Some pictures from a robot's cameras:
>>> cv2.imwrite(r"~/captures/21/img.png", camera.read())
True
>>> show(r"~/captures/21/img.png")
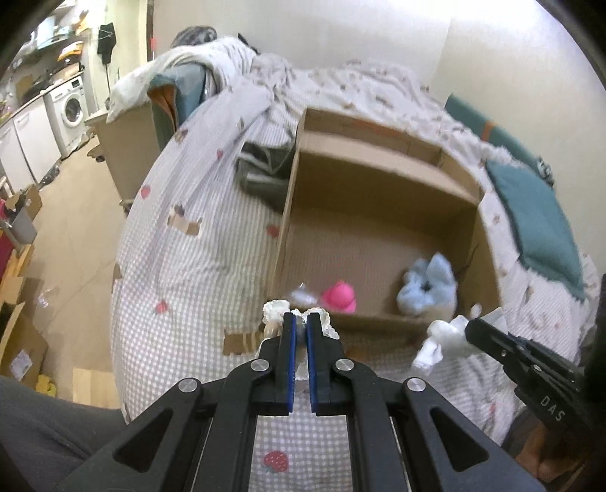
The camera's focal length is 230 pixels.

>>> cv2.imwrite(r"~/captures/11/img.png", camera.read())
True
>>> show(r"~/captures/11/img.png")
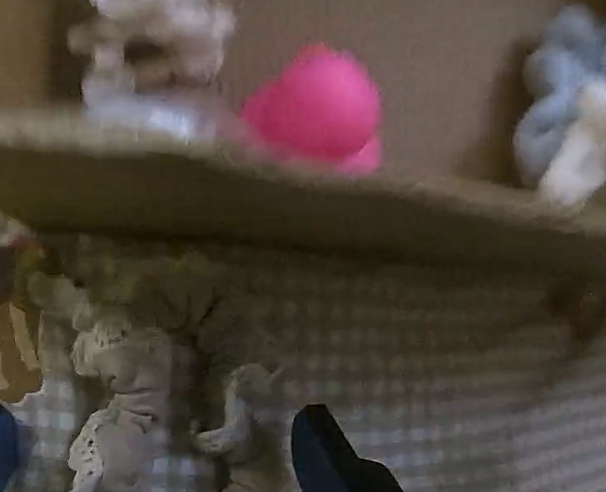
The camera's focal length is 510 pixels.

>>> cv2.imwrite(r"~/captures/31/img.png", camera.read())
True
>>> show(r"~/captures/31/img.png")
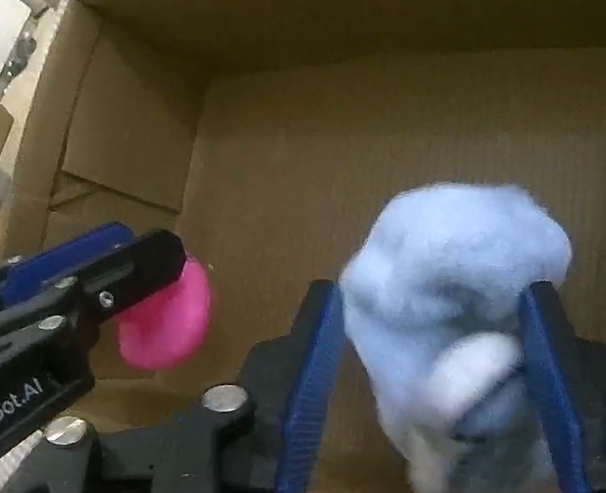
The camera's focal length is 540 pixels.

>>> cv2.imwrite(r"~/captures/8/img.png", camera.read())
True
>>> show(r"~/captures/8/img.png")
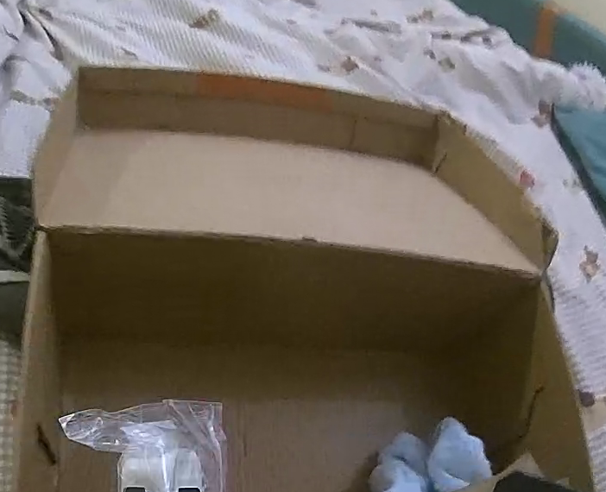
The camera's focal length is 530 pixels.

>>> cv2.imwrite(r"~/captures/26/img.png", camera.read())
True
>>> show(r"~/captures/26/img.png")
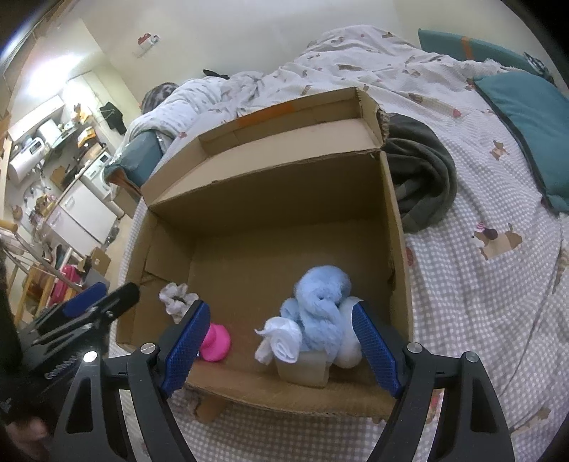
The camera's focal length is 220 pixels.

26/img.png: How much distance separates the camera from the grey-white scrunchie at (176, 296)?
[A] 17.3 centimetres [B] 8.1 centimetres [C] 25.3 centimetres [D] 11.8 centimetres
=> C
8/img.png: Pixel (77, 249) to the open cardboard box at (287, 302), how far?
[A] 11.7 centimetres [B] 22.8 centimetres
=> A
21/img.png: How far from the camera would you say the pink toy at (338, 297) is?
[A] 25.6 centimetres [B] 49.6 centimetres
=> A
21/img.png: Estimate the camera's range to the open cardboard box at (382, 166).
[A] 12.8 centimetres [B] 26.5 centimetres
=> B
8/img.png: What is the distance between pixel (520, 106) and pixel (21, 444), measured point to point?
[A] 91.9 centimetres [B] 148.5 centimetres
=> A
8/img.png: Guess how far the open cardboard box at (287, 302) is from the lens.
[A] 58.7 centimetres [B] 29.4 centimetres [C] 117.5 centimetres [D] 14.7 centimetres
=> B
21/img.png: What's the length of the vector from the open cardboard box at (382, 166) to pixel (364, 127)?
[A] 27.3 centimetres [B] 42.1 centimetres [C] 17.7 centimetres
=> C
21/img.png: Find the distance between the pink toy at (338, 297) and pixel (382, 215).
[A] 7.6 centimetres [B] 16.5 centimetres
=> B
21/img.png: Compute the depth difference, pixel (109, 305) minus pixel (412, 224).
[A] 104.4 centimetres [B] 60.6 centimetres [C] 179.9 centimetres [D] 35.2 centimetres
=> D
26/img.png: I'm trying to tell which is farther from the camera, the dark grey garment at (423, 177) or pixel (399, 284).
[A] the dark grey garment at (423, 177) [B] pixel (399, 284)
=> A
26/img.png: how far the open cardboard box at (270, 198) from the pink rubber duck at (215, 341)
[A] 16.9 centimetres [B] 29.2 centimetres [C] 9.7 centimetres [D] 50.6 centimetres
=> A
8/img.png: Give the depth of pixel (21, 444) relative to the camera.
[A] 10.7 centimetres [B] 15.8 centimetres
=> B
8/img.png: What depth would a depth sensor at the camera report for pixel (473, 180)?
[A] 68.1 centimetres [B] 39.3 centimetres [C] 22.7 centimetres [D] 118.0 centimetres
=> B
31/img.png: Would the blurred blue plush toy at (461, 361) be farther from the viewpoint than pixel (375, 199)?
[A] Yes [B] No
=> B
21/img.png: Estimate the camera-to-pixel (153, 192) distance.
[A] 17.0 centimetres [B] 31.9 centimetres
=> B
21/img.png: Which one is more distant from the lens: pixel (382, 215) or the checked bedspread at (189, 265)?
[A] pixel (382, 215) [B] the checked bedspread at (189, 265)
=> A
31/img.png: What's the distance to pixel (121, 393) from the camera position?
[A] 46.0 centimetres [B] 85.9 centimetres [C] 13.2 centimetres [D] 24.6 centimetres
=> D
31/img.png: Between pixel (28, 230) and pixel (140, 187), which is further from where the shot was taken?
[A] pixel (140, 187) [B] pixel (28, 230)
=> A
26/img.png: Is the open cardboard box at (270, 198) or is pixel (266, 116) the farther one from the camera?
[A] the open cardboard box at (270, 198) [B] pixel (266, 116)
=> B
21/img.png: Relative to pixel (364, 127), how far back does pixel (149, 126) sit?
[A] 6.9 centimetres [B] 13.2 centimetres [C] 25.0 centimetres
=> B
